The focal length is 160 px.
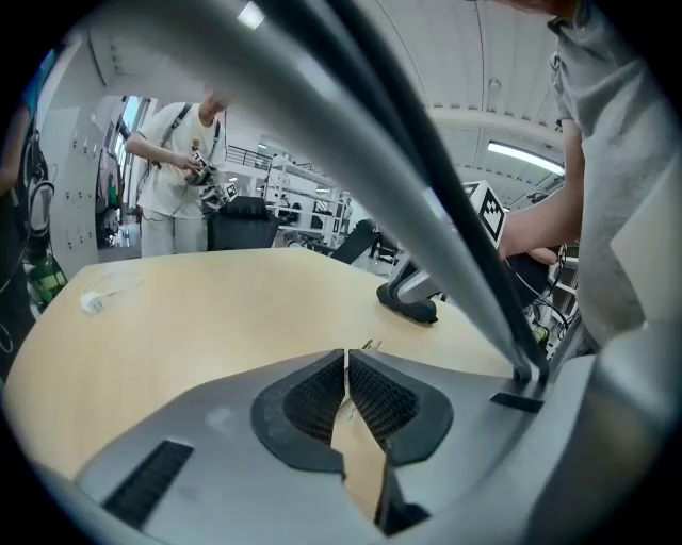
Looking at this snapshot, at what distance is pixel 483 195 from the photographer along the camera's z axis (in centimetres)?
15.4

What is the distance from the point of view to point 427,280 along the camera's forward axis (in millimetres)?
171

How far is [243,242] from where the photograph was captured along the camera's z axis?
1.011m

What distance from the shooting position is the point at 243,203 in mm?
1003

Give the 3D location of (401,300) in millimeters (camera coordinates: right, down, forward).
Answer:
(71, 37, 191)

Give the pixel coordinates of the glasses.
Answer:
[369, 347]

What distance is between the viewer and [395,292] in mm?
197

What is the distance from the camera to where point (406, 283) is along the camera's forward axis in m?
0.190

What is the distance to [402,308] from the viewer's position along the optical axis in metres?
0.395

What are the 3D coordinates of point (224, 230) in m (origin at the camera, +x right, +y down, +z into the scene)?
(-0.831, -0.281, 0.951)

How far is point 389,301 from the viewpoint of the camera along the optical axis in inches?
16.24
